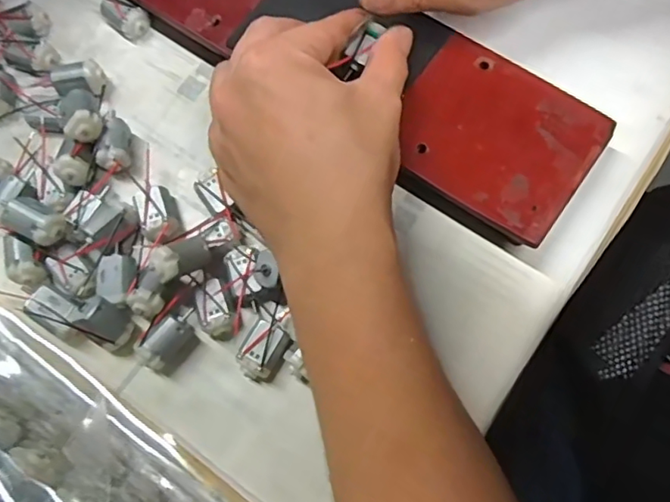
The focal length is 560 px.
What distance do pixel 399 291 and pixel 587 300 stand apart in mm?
215

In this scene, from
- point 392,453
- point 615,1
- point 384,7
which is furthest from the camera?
point 615,1

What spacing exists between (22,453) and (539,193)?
0.251 m

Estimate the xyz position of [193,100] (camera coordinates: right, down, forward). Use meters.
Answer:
(-0.085, -0.090, 0.337)

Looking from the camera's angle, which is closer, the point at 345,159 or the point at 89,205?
the point at 345,159

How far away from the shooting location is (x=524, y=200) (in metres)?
0.281

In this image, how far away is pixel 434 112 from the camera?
0.298m

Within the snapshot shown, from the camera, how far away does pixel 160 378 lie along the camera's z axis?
0.947 feet

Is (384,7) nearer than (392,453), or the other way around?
(392,453)

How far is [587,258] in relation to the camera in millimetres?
298

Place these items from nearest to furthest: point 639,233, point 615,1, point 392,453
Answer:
1. point 392,453
2. point 615,1
3. point 639,233

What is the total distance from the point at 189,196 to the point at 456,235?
14.9cm

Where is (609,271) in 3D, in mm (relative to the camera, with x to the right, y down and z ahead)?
(184, 13, 378)

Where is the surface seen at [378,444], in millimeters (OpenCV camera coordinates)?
(16, 73, 214)

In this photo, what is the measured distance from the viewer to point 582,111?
0.968ft

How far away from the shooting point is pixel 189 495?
26.2 centimetres

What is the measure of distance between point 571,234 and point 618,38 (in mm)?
125

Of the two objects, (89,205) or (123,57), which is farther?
(123,57)

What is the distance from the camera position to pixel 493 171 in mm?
287

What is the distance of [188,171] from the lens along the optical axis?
1.057ft

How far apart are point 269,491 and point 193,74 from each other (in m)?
0.240

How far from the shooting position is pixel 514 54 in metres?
0.331

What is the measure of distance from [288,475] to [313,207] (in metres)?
0.139
